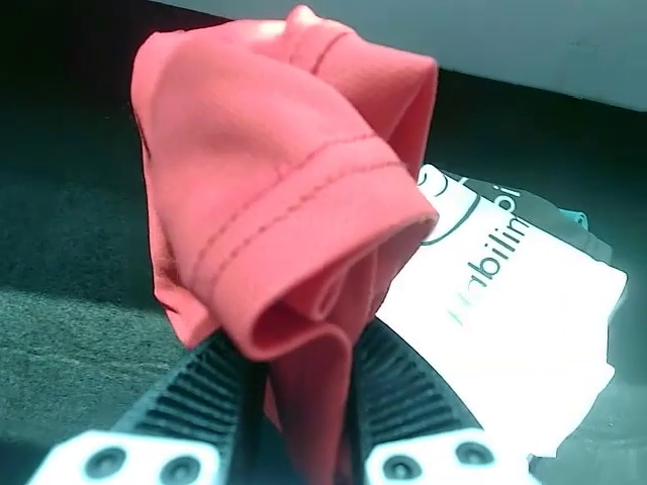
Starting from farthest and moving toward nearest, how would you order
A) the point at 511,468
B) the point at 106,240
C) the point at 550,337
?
the point at 106,240
the point at 550,337
the point at 511,468

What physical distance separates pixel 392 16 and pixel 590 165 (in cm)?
22.0

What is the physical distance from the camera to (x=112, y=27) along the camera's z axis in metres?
0.416

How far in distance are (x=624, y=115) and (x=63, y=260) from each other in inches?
20.07

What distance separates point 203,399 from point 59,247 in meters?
0.315

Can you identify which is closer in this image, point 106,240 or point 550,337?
point 550,337

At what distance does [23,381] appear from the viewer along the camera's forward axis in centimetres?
32.0

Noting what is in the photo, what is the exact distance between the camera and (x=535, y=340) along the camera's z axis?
28.6 centimetres

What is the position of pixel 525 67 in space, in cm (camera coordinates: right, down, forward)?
(18.9, -15.5, 42.2)

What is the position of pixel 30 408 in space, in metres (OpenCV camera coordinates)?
(-0.197, 0.118, 0.315)

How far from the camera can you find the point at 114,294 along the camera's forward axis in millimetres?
343

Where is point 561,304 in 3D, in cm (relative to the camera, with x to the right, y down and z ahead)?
(15.2, 4.3, 29.0)

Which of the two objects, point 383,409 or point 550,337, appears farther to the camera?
point 550,337

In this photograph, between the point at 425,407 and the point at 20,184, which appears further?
the point at 20,184

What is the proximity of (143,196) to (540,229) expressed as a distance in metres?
0.295

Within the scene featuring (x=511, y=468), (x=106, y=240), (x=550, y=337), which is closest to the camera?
(x=511, y=468)

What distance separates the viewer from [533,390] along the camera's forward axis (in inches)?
11.06

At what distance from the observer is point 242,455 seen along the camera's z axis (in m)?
0.087

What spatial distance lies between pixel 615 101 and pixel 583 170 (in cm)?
9.3

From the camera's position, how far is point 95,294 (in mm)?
343

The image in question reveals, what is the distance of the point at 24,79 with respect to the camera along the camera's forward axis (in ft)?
1.285

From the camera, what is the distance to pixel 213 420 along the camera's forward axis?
86 mm

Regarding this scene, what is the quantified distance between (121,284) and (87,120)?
0.145 meters
